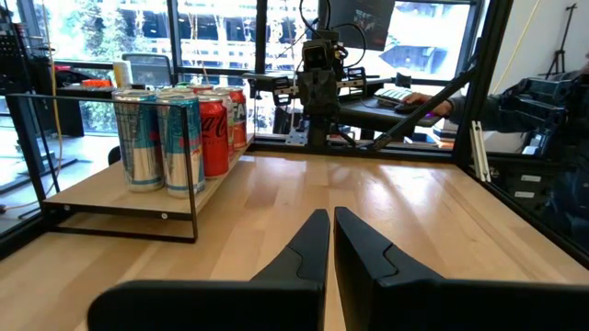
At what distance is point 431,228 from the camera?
1.512ft

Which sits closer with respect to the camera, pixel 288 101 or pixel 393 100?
pixel 288 101

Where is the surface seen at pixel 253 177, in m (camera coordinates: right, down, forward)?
(-0.089, 0.019, 0.609)

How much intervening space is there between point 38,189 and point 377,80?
119.4 centimetres

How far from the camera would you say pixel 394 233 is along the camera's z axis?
1.449ft

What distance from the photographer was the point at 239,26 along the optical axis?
10.112 feet

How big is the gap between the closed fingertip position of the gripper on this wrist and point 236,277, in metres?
0.269

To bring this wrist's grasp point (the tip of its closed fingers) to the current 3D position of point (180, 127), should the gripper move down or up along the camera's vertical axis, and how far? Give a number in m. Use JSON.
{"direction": "up", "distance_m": 0.070}

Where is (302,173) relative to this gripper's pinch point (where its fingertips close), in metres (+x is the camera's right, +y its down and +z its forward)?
(0.001, -0.009, 0.534)

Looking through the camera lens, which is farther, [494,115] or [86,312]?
[494,115]

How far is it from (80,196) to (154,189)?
0.093 metres

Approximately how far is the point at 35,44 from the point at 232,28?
67.04 inches

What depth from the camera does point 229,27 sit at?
308.3 cm

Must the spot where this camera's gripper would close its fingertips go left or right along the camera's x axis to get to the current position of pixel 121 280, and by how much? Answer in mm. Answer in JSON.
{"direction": "left", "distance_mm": 203}

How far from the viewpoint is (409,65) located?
3.253 m

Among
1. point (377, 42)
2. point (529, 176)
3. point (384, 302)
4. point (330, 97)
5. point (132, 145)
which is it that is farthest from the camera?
point (377, 42)

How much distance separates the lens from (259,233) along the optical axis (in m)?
0.427

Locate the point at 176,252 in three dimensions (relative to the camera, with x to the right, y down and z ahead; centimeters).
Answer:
(-15.4, 10.7, 37.8)

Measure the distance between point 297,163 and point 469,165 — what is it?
41.8 cm

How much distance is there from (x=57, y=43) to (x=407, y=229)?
12.313 ft

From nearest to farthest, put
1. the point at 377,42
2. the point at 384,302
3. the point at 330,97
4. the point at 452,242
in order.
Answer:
the point at 384,302 < the point at 452,242 < the point at 330,97 < the point at 377,42

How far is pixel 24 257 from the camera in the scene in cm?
35.1

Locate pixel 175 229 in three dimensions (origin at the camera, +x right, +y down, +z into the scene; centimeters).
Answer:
(-17.1, 8.6, 41.8)

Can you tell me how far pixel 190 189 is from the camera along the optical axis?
0.364 metres

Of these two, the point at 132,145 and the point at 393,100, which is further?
the point at 393,100

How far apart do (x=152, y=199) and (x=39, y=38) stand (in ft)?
7.409

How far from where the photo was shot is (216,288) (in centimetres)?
3.5
